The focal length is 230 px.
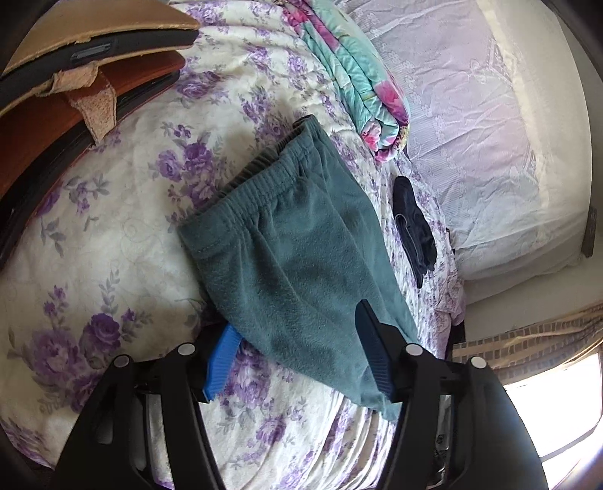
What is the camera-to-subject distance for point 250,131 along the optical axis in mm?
149

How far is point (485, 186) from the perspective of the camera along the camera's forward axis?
0.680 metres

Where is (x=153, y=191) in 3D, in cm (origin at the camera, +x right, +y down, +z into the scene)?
(-6.3, -2.4, 8.4)

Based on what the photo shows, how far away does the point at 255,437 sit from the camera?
9.1 centimetres

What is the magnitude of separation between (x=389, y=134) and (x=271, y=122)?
32.6cm

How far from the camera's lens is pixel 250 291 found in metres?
0.108

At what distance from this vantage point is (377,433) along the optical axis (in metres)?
0.228

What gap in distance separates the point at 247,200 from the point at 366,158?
327mm

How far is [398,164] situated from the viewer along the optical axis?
719mm

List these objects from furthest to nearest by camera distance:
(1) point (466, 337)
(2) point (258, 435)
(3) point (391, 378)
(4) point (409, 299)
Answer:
(1) point (466, 337) > (4) point (409, 299) > (2) point (258, 435) > (3) point (391, 378)

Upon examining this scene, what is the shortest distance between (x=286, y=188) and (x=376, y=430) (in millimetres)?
318

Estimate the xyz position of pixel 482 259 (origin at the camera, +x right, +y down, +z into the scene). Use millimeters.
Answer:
(874, 55, 855)

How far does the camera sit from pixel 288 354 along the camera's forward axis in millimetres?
119

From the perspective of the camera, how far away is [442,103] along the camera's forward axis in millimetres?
587

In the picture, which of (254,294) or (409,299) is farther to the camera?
(409,299)

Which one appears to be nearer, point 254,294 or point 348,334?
point 254,294

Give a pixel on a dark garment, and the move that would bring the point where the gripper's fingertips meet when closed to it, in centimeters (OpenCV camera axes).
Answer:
(414, 230), offset (31.8, -8.4, 45.4)

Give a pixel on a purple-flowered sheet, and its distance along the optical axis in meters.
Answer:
[112, 234], 0.066 meters

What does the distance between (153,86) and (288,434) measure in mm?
212
